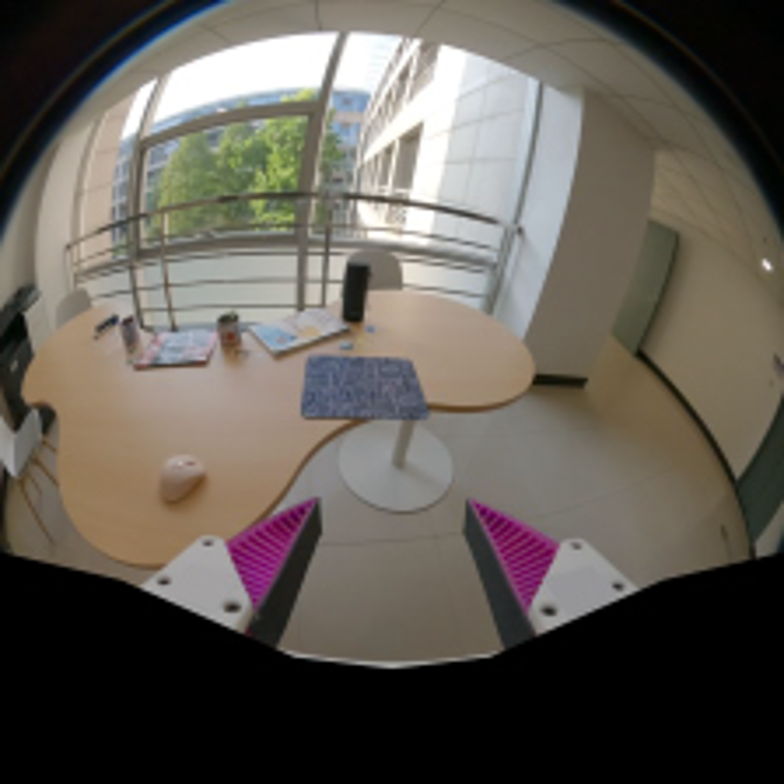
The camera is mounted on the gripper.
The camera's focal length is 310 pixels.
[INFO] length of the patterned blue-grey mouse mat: 11.8 in
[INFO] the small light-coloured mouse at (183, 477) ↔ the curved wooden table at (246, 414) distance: 8.9 in
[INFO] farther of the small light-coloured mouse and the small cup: The small cup
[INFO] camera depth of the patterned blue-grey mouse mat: 30.9 in
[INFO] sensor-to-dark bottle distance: 38.9 in
